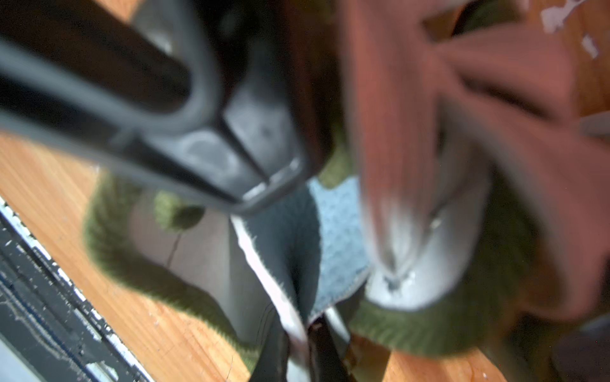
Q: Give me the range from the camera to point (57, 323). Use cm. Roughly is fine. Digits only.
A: 20
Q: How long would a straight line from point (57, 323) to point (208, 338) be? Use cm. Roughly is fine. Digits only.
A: 15
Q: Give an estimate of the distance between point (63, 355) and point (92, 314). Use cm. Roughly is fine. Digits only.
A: 7
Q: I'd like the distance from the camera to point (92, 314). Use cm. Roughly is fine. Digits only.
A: 19
